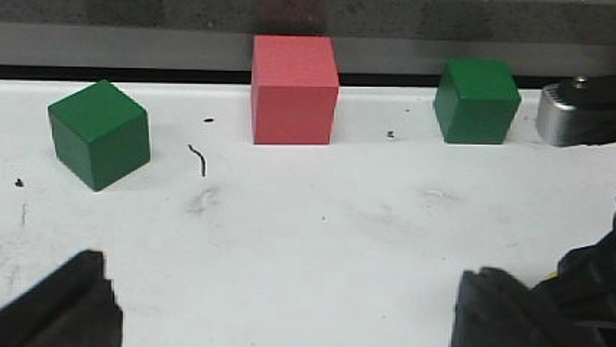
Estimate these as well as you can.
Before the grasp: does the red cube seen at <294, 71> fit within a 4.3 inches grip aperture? yes
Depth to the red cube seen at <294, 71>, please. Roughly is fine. 52 centimeters or so.
